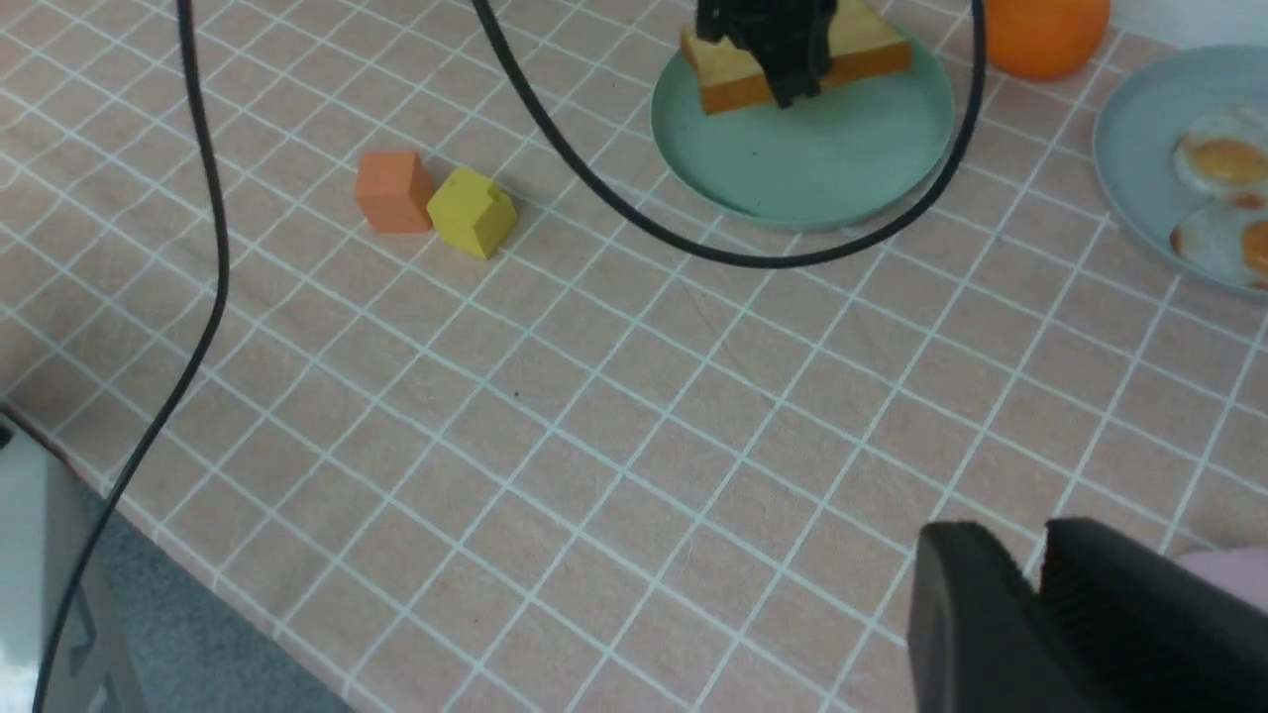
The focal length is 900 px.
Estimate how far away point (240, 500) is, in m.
0.48
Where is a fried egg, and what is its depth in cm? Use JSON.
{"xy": [1221, 234], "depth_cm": 50.0}
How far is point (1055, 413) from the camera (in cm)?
46.7
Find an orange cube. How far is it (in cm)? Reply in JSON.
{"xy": [393, 191], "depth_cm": 52.4}
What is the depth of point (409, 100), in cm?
61.8
